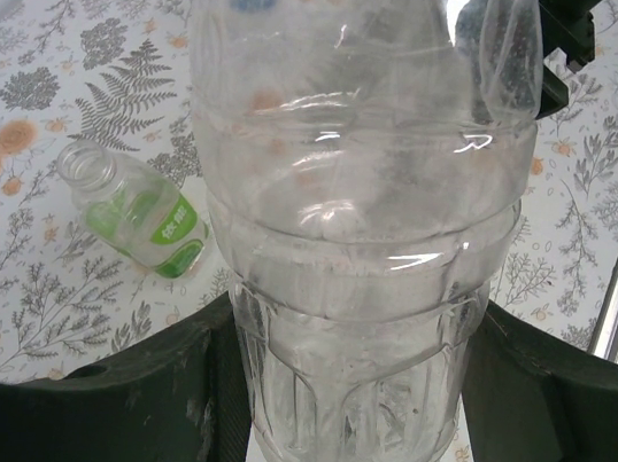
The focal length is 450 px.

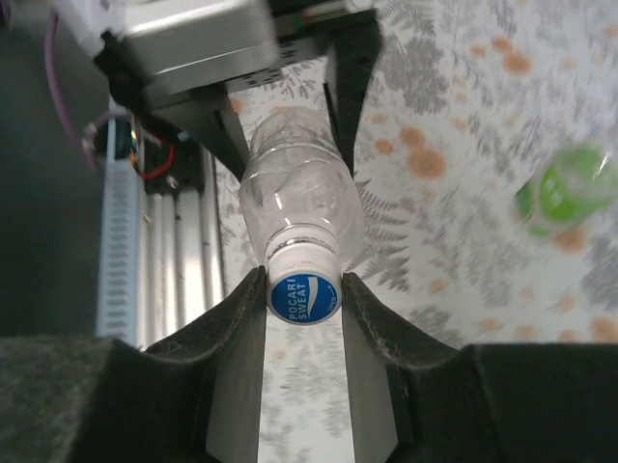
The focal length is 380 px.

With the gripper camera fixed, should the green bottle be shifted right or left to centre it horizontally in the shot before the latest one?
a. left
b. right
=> b
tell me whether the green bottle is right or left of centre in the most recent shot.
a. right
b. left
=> a
